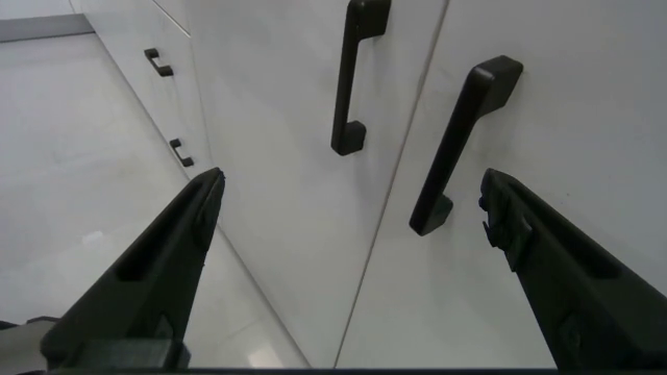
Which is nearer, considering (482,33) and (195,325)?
(482,33)

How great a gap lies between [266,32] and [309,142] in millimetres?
105

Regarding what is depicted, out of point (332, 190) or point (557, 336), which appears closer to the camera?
point (557, 336)

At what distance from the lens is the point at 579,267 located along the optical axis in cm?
7.6

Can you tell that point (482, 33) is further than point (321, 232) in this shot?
No

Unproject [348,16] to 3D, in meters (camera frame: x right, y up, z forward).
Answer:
(0.009, 0.087, 0.171)

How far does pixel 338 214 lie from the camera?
314mm

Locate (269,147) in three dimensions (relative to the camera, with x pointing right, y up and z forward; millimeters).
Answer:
(-72, 46, 397)

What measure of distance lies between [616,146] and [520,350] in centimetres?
12.9

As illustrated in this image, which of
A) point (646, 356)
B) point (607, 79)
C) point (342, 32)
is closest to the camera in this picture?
point (646, 356)

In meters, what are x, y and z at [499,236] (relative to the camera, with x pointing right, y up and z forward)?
(0.055, -0.016, 0.109)

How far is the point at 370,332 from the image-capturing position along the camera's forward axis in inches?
13.86

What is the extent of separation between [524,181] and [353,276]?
218 mm

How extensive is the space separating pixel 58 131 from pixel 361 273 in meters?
1.258

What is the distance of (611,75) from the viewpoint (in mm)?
108

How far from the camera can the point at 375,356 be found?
36.3 cm

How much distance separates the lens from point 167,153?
1037 millimetres

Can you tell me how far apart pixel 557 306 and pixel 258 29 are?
1.026 feet

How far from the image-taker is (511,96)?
140mm

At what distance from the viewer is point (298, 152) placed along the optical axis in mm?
338

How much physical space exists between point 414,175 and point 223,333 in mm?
613

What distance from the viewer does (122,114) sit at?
1.175 meters

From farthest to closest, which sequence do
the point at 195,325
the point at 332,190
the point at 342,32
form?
the point at 195,325 → the point at 332,190 → the point at 342,32
